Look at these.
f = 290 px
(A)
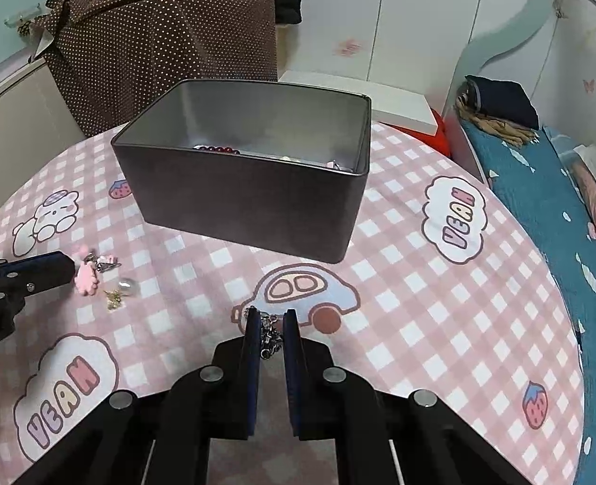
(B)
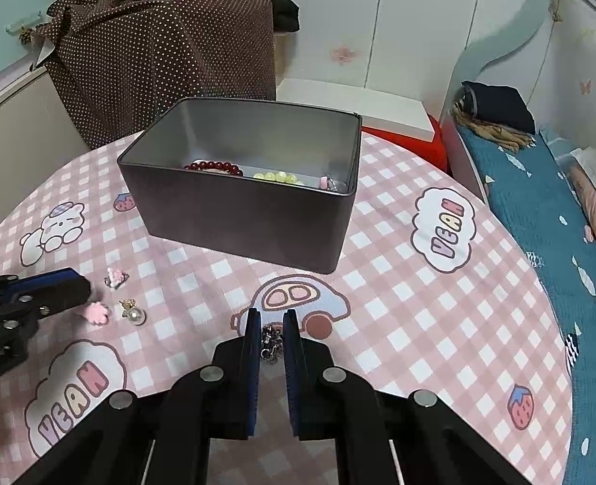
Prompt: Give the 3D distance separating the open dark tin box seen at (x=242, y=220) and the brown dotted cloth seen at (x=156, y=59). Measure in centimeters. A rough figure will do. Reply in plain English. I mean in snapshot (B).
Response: About 53 cm apart.

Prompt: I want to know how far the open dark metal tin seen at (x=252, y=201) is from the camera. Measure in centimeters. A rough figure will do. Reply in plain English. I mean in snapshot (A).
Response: It's 15 cm away.

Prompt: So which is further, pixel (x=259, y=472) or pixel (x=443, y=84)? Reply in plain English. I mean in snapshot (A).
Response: Pixel (x=443, y=84) is further away.

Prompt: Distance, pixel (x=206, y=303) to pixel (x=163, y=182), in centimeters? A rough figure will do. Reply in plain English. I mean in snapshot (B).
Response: The distance is about 8 cm.

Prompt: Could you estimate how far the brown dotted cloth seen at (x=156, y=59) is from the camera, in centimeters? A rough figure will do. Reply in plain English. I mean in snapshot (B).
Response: 46 cm from the camera.

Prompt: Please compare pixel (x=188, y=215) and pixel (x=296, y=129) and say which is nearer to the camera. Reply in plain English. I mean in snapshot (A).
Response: That's pixel (x=188, y=215).

